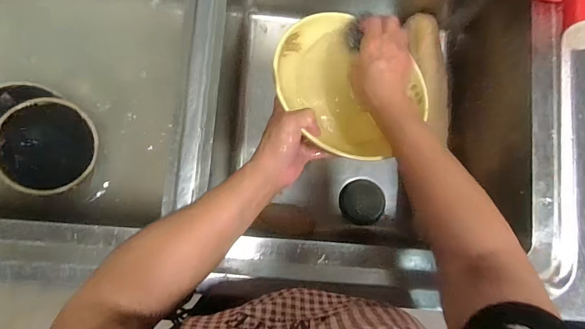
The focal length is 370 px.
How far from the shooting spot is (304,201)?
679 mm

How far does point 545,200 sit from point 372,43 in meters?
0.284

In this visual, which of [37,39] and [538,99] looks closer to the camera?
[538,99]

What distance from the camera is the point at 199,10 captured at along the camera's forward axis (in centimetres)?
46.0

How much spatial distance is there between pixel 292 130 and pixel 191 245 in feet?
0.537

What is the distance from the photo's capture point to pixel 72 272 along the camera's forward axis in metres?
0.401

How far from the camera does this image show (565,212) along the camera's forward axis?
1.502ft

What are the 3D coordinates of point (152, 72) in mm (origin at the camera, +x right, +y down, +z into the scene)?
(-228, -149, 606)

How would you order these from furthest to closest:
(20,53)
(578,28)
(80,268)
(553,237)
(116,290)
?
(20,53) > (553,237) > (80,268) > (578,28) > (116,290)

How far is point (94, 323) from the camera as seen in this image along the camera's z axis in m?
0.297

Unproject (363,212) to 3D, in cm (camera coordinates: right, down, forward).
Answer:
(12.9, 8.6, 67.6)

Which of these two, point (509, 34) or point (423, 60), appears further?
point (423, 60)

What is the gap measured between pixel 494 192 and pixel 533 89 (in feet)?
0.493

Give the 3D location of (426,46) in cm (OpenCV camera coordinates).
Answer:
(23.1, -20.3, 64.1)

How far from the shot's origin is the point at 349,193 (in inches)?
26.88

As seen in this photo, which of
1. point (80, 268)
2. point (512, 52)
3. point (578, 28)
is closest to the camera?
point (578, 28)

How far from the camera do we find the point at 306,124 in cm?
42.5

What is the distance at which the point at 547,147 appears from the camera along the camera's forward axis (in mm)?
462

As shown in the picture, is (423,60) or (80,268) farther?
(423,60)

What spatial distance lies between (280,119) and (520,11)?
14.47 inches

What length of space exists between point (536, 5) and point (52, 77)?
0.754 m

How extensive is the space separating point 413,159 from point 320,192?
292 mm

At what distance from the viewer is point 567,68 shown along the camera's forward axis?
0.466 m
